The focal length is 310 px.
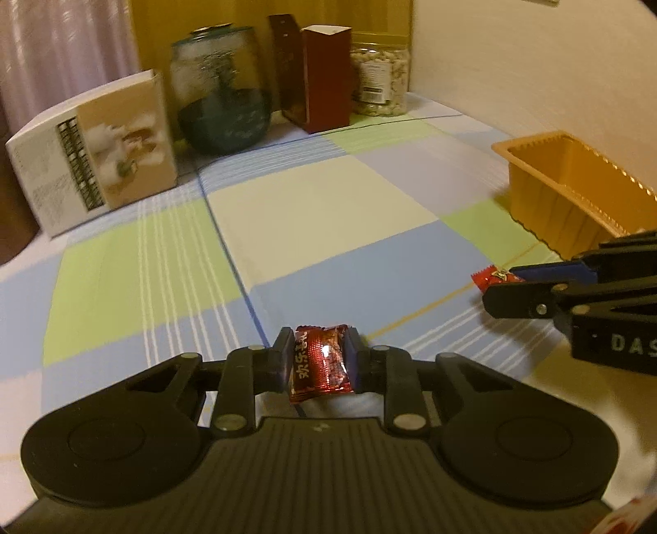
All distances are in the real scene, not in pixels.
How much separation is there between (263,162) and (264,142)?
2.33 inches

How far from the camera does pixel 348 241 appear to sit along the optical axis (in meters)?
0.238

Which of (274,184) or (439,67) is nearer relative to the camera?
(274,184)

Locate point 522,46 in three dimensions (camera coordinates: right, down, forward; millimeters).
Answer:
(310, -326, 305)

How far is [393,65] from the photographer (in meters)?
0.386

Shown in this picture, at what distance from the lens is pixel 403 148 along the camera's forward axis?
35.5cm

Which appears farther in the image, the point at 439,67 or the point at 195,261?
the point at 439,67

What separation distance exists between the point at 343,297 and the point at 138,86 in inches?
10.86

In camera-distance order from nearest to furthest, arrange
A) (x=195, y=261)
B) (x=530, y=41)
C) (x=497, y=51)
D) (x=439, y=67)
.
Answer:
1. (x=195, y=261)
2. (x=530, y=41)
3. (x=497, y=51)
4. (x=439, y=67)

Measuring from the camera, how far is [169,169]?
0.301m

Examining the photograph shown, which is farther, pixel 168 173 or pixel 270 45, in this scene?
pixel 270 45

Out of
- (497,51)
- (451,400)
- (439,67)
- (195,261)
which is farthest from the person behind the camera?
(439,67)

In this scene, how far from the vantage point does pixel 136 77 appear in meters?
0.265

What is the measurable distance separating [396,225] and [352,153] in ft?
0.457

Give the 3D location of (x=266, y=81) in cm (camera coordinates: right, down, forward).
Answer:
(-6.9, -23.3, 35.2)

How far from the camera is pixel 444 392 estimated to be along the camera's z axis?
0.079 m

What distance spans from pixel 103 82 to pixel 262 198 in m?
0.322

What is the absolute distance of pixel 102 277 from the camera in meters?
0.219

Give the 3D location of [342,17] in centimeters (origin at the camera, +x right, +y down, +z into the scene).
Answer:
(4.0, -41.8, 40.9)

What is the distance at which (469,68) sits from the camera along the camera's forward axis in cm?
41.6

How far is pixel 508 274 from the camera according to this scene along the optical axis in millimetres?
146

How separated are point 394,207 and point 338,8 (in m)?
0.402

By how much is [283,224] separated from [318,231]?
32 millimetres
